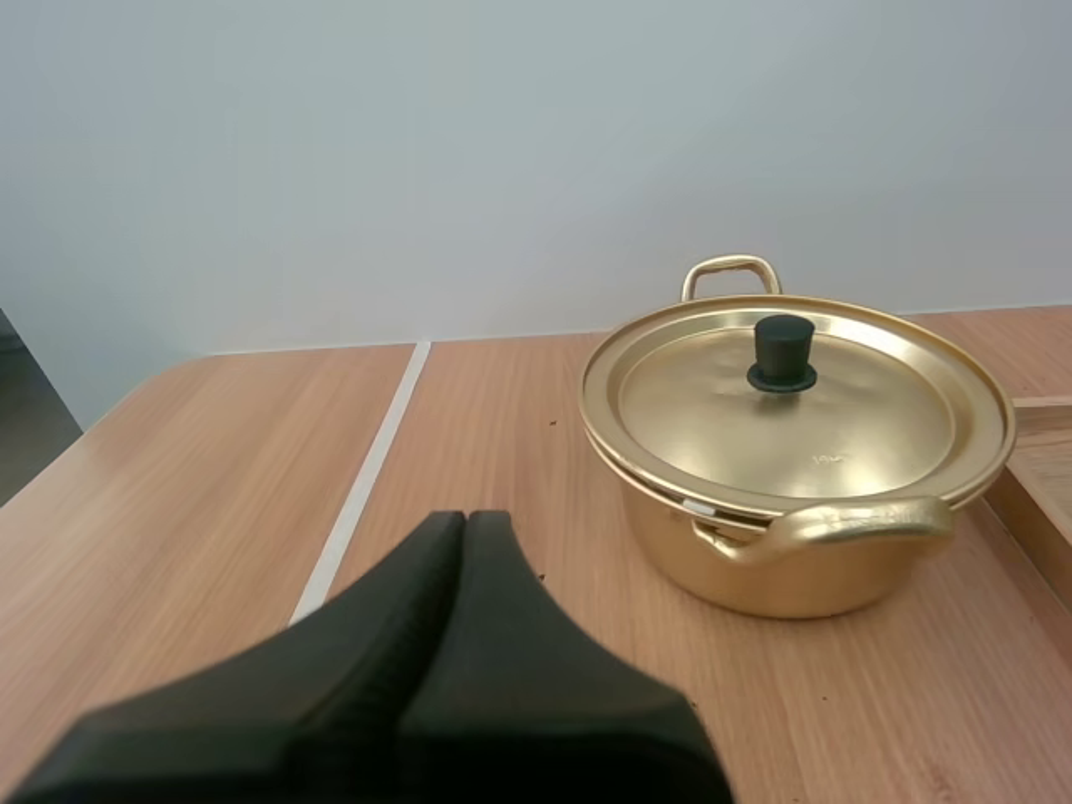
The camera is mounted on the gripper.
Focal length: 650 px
If the robot grabbed at the view's centre and missed the pot near 771,561, on which side of the pot near 771,561 did that attempt land, left or right?
left

Would the test x < width / 2 evaluate to true for the black knob?
no

Suppose the picture is shown in a mirror. Does the black knob then appear on the left?
yes

